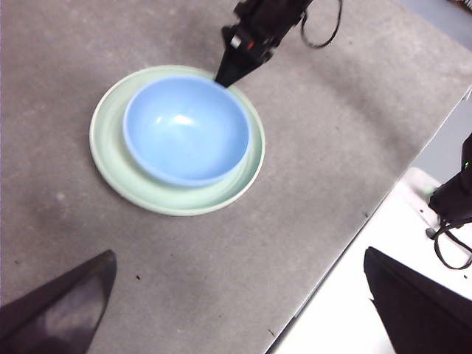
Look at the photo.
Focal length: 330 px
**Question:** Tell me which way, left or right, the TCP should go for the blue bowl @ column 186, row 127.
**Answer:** left

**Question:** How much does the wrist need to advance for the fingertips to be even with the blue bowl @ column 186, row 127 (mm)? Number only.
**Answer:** 353

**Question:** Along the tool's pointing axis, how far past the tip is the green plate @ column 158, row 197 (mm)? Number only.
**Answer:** 264

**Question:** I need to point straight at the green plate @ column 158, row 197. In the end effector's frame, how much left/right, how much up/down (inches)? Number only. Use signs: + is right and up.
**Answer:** [-4.0, -3.6]

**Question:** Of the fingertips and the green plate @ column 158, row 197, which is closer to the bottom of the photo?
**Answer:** the fingertips

